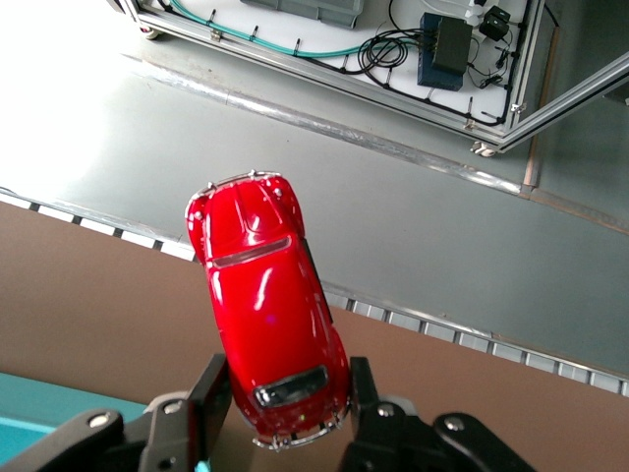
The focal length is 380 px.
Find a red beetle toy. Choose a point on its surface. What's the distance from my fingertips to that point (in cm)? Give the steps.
Where the fingertips would meet: at (291, 376), depth ≈ 16.4 cm
Red beetle toy: at (289, 371), depth ≈ 12.7 cm
Forward = object depth - fingertip depth = 12.7 - 16.4 = -3.7 cm
Right of the fingertips ≈ 0.2 cm
Down from the fingertips ≈ -1.5 cm
Straight-line distance = sqrt(forward^2 + right^2 + down^2) = sqrt((-3.7)^2 + 0.2^2 + (-1.5)^2) = 4.0 cm
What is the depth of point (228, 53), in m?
1.192
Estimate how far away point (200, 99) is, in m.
1.166
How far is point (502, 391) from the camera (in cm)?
39.7
